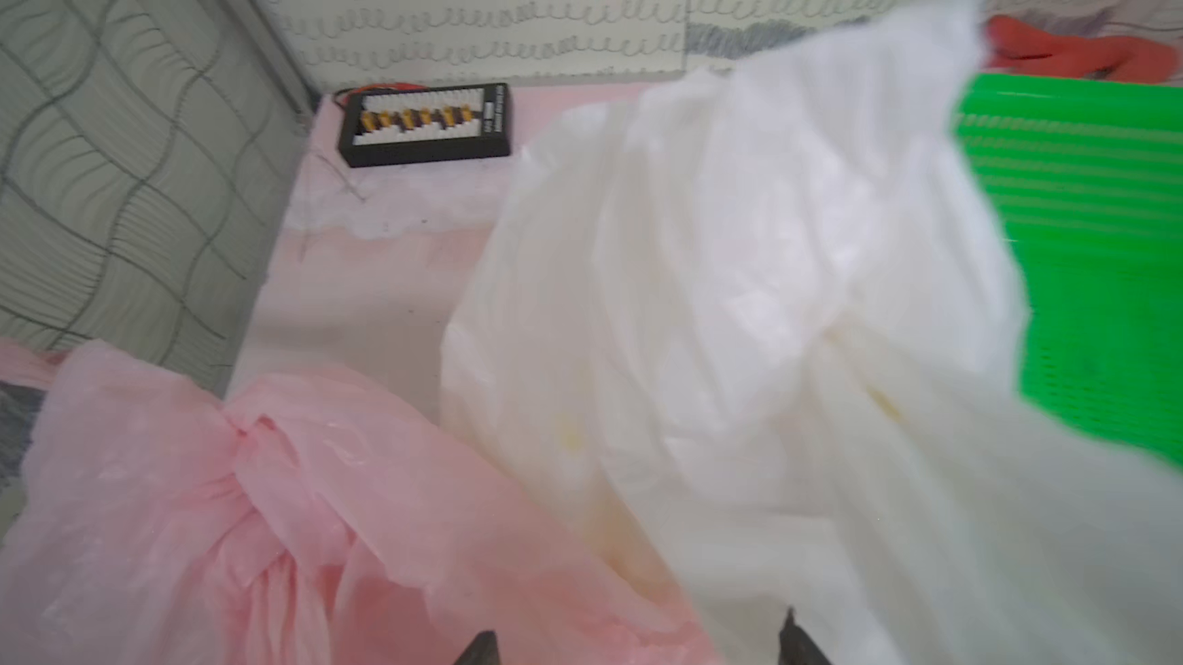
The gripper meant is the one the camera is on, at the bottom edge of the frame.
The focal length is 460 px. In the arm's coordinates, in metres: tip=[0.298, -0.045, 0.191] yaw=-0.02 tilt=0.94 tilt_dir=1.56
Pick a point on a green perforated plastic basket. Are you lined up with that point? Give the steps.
Green perforated plastic basket: at (1145, 185)
Spot straight below the gripper: (645, 650)
Error right in the image ≈ 0.344 m
Error up in the image ≈ 0.262 m
Image right, in the arm's axes = (cos(yaw), sin(yaw)) = (cos(-0.02), sin(-0.02)) = (1.000, -0.020)
Image up, in the arm's axes = (-sin(yaw), cos(yaw)) = (0.020, 1.000)
Move = error right * image right + error up * image up = 0.344 * (1.000, -0.020) + 0.262 * (0.020, 1.000) = (0.349, 0.255) m
New position = tip + move = (0.298, -0.045) + (0.349, 0.255) = (0.647, 0.210) m
Distance to move = sqrt(0.349^2 + 0.255^2) = 0.432 m
Lined up (within 0.02 m)? 0.432 >= 0.02, so no
